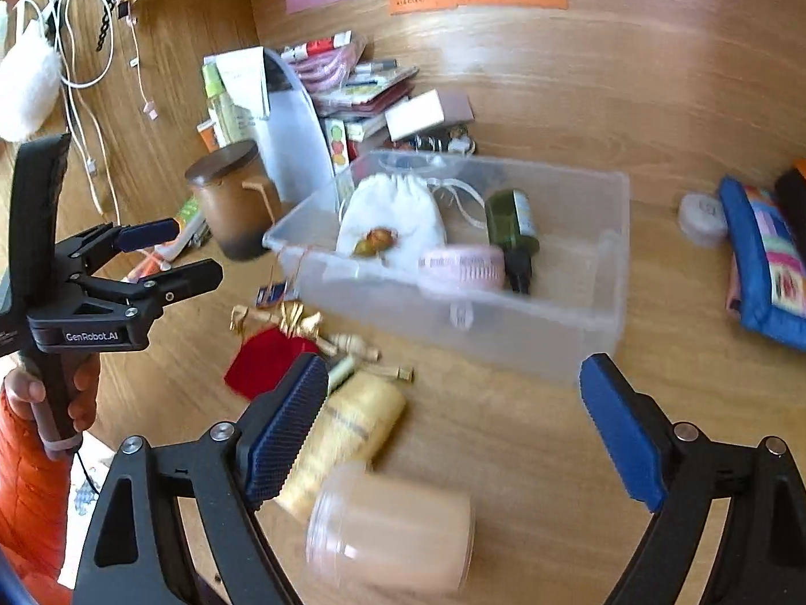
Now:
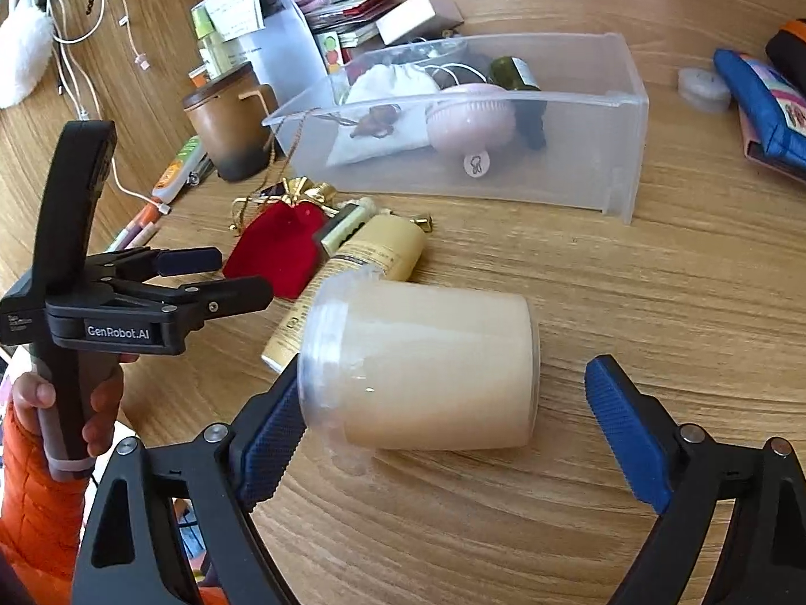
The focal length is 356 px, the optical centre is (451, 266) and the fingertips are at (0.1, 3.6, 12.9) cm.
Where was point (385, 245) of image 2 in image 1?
[371, 410]
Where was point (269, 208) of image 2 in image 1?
[267, 331]
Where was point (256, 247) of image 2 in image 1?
[252, 364]
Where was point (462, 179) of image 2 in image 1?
[447, 328]
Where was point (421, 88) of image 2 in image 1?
[420, 210]
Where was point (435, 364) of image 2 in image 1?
[401, 554]
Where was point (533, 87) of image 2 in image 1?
[529, 236]
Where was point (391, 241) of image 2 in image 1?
[376, 407]
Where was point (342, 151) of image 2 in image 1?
[338, 268]
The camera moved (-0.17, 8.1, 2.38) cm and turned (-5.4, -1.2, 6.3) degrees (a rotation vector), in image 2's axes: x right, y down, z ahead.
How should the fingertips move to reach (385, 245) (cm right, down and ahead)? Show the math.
Match in image 1: (371, 410)
Lens distortion: too large to triangulate
Estimated depth: about 17.7 cm
Right of the camera = (x - centre x) * depth / focal length = (385 - 451) * 17.7 / 356 = -3.3 cm
Down from the camera = (y - centre y) * depth / focal length = (245 - 266) * 17.7 / 356 = -1.0 cm
From the fingertips = (right, down, depth) - fingertips = (-3.3, -1.0, 17.7) - (0.1, 3.6, 12.9) = (-3.4, -4.6, 4.8) cm
Between the fingers? no
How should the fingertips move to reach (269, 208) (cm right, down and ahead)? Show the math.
Match in image 1: (267, 331)
Lens distortion: too large to triangulate
Estimated depth: about 22.6 cm
Right of the camera: about -12.9 cm
Down from the camera: about -4.1 cm
From the fingertips = (right, down, depth) - fingertips = (-12.9, -4.1, 22.6) - (0.1, 3.6, 12.9) = (-13.0, -7.7, 9.7) cm
Between the fingers? no
